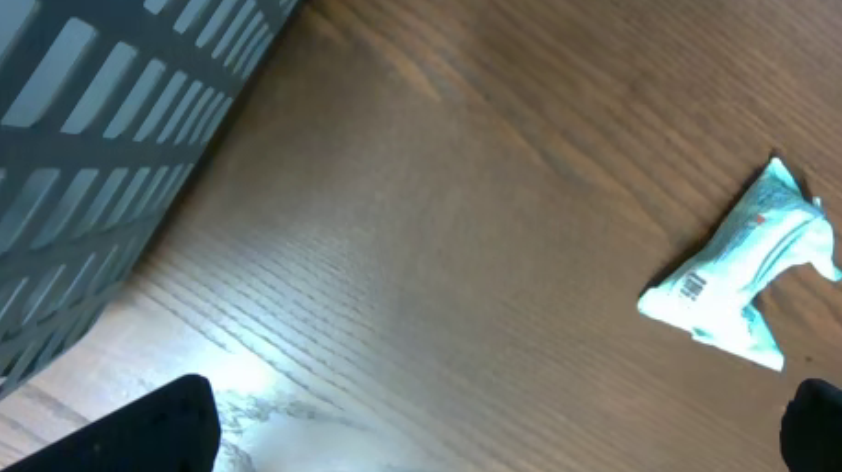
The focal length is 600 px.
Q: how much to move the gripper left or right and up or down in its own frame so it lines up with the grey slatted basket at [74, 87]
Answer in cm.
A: It's 10.1 cm left and 3.4 cm up in the gripper's frame.
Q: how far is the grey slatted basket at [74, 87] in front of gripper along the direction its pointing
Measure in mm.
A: Estimated 68 mm.
